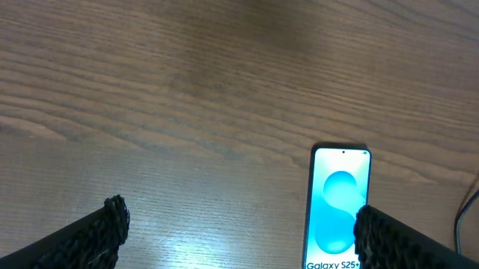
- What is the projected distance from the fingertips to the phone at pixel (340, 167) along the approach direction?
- About 0.172 meters.
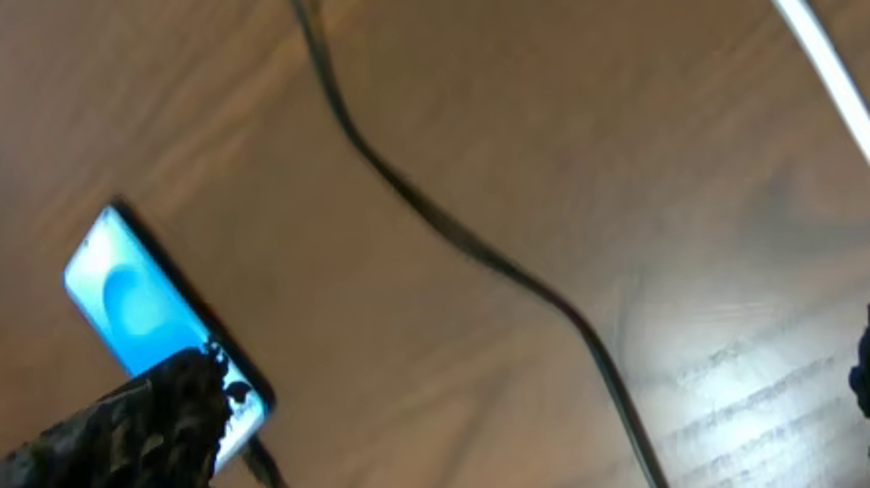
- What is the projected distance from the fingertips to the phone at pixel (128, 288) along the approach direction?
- About 0.234 meters.
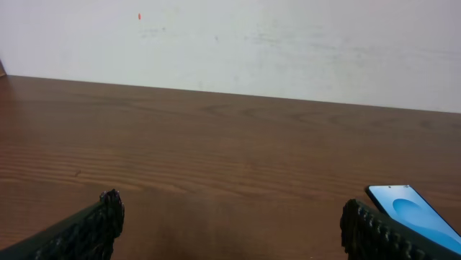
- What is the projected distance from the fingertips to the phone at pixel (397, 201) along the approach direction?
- About 0.179 meters.
